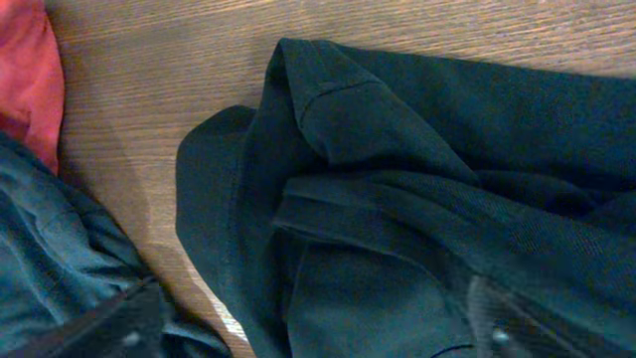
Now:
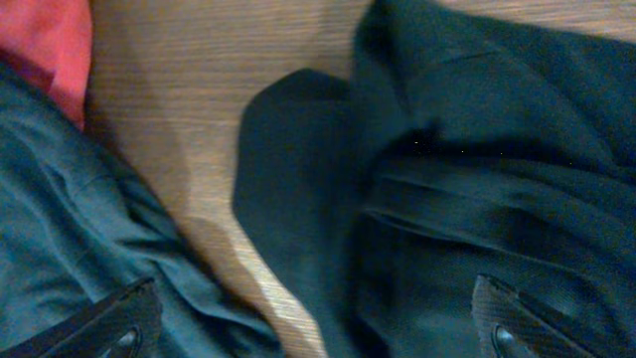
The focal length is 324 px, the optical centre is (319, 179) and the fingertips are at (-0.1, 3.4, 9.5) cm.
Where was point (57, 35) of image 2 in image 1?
[31, 93]
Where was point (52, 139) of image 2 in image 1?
[22, 182]
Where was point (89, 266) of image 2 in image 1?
[59, 294]
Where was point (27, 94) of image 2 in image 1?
[1, 144]
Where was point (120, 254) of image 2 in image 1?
[85, 281]
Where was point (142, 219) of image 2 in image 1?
[104, 248]
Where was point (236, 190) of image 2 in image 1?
[176, 216]
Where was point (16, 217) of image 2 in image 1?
out of view
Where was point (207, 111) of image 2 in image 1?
[160, 148]
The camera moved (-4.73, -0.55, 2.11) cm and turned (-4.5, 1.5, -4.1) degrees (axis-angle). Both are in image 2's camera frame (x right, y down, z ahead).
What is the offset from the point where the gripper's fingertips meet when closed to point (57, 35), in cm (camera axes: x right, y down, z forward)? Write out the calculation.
In image 1: (31, 93)
Lens distortion: small
With the camera's turn undone = (31, 93) rotated by (4.5, -1.5, 4.1) degrees = (15, 41)
Disparity in x = 15 - 57 = -42 px
Pixels from centre = 15 - 319 = -304 px
Depth = (focal length × move right - pixels from centre × move ahead) / disparity = (324 × (-4.73) - (-304) × 2.11) / (-42) = (-1532.52 - (-641.44)) / (-42) = -891.08 / (-42) = 21.2 cm
Right of the camera ≈ -17.4 cm
Down from the camera ≈ -9.6 cm
From the fingertips = (right, down, depth) - fingertips = (-17.4, -9.6, 21.2) - (-0.1, 3.4, 9.5) = (-17.3, -13.0, 11.7) cm
Between the fingers? no
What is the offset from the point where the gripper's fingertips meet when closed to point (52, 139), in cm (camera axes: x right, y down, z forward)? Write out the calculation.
In image 1: (22, 182)
Lens distortion: small
With the camera's turn undone = (22, 182) rotated by (4.5, -1.5, 4.1) degrees = (6, 134)
Disparity in x = 6 - 52 = -46 px
Pixels from centre = 6 - 319 = -313 px
Depth = (focal length × move right - pixels from centre × move ahead) / disparity = (324 × (-4.73) - (-313) × 2.11) / (-46) = (-1532.52 - (-660.43)) / (-46) = -872.09 / (-46) = 19.0 cm
Right of the camera ≈ -15.9 cm
Down from the camera ≈ -2.4 cm
From the fingertips = (right, down, depth) - fingertips = (-15.9, -2.4, 19.0) - (-0.1, 3.4, 9.5) = (-15.8, -5.8, 9.5) cm
Between the fingers? no
